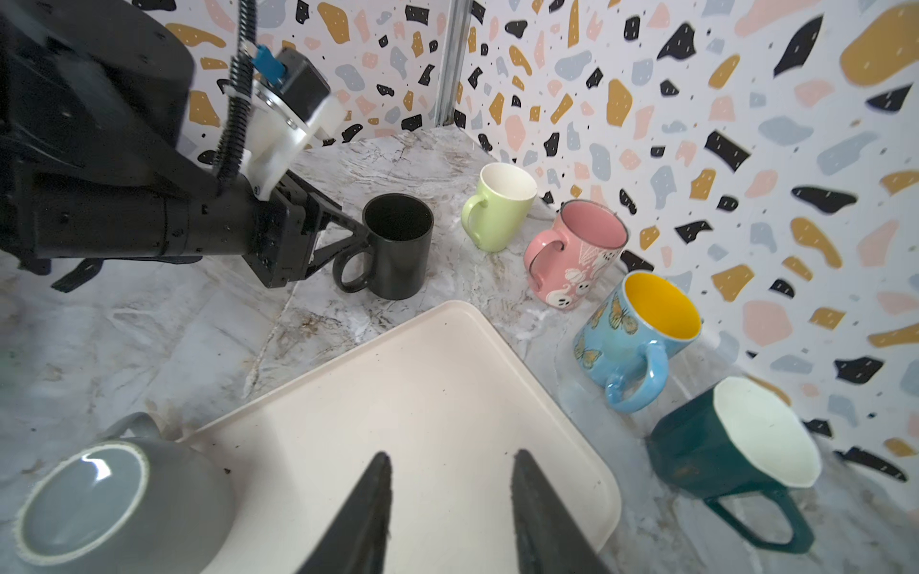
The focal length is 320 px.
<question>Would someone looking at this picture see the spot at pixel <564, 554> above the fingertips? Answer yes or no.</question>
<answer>No.</answer>
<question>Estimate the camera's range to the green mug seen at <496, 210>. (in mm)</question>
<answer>Its depth is about 433 mm.</answer>
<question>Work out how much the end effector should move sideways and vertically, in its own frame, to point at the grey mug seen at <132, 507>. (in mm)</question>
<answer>Go 166 mm left and 86 mm down.</answer>
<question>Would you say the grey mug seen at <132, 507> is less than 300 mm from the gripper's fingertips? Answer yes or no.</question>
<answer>Yes.</answer>
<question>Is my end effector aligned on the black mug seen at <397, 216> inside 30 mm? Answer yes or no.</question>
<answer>No.</answer>
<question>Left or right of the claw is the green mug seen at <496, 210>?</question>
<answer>For the green mug seen at <496, 210>, it's right.</answer>
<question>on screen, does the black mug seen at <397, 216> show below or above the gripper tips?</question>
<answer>The black mug seen at <397, 216> appears above the gripper tips in the picture.</answer>
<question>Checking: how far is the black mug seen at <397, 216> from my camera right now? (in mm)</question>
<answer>Somewhere near 405 mm.</answer>
